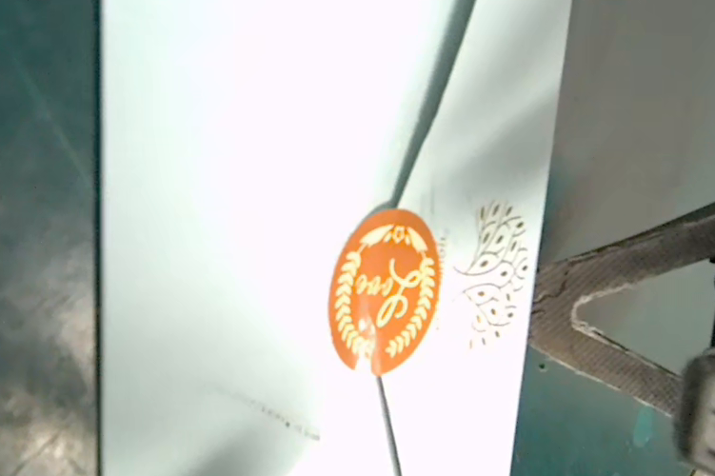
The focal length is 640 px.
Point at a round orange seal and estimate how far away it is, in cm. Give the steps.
Pixel: (387, 267)
Endpoints: (374, 374), (393, 210)
Span in pixels = sqrt((393 - 374)^2 + (374 - 210)^2) = 165 px
True span: about 3.1 cm
Depth = focal length * true span / span in pixels = 640 * 3.1 / 165 = 12.0 cm
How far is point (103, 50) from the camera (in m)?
0.081
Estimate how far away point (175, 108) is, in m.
0.089
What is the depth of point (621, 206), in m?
0.191
